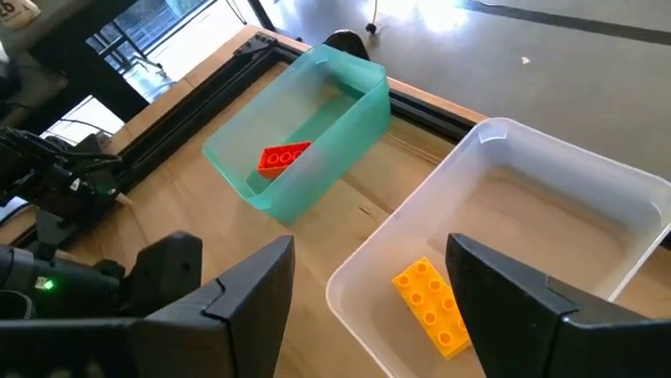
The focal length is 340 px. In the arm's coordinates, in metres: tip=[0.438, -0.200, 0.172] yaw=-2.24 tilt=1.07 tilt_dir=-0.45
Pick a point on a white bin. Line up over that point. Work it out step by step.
White bin: at (587, 180)
Where the gripper would land: (445, 354)
Gap right in the image ≈ 0.116 m
Gap up in the image ≈ 0.094 m
Image right, in the arm's axes = (cos(yaw), sin(yaw)) = (cos(-2.24), sin(-2.24)) = (-0.620, -0.784)
Image up, in the arm's axes = (-sin(yaw), cos(yaw)) = (0.784, -0.620)
Move = gap right × image right + gap up × image up = 0.116 × (-0.620, -0.784) + 0.094 × (0.784, -0.620) = (0.002, -0.149) m
New position = tip + move = (0.438, -0.200) + (0.002, -0.149) = (0.440, -0.349) m
Distance to move = √(0.002² + (-0.149)²) = 0.149 m
Already lined up (within 0.02 m)? 0.149 ≥ 0.02, so no
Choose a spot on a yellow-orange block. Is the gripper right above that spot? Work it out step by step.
Yellow-orange block: at (430, 305)
Where the gripper would land: (445, 354)
Gap right in the image ≈ -0.003 m
Gap up in the image ≈ 0.032 m
Image right, in the arm's axes = (cos(yaw), sin(yaw)) = (cos(-2.24), sin(-2.24)) = (-0.620, -0.784)
Image up, in the arm's axes = (-sin(yaw), cos(yaw)) = (0.784, -0.620)
Move = gap right × image right + gap up × image up = -0.003 × (-0.620, -0.784) + 0.032 × (0.784, -0.620) = (0.027, -0.017) m
New position = tip + move = (0.438, -0.200) + (0.027, -0.017) = (0.465, -0.217) m
Distance to move = √(0.027² + (-0.017)²) = 0.032 m
Lined up (within 0.02 m)? 0.032 ≥ 0.02, so no
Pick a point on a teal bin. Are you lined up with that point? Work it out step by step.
Teal bin: at (351, 89)
Where the gripper would land: (445, 354)
Gap right in the image ≈ -0.055 m
Gap up in the image ≈ 0.297 m
Image right, in the arm's axes = (cos(yaw), sin(yaw)) = (cos(-2.24), sin(-2.24)) = (-0.620, -0.784)
Image up, in the arm's axes = (-sin(yaw), cos(yaw)) = (0.784, -0.620)
Move = gap right × image right + gap up × image up = -0.055 × (-0.620, -0.784) + 0.297 × (0.784, -0.620) = (0.267, -0.141) m
New position = tip + move = (0.438, -0.200) + (0.267, -0.141) = (0.705, -0.341) m
Distance to move = √(0.267² + (-0.141)²) = 0.302 m
Lined up (within 0.02 m)? 0.302 ≥ 0.02, so no
